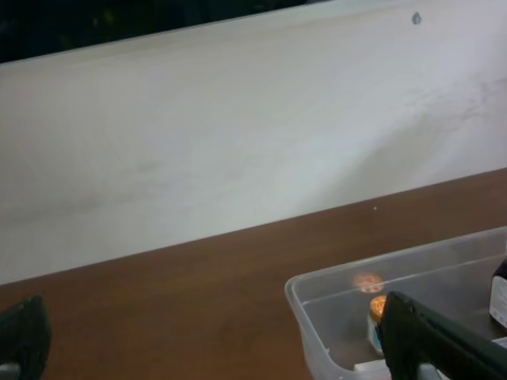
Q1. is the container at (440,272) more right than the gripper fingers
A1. yes

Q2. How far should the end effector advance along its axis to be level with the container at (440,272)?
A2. 23.1 cm

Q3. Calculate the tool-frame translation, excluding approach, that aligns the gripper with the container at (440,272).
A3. 25.0 cm to the right; 17.8 cm down

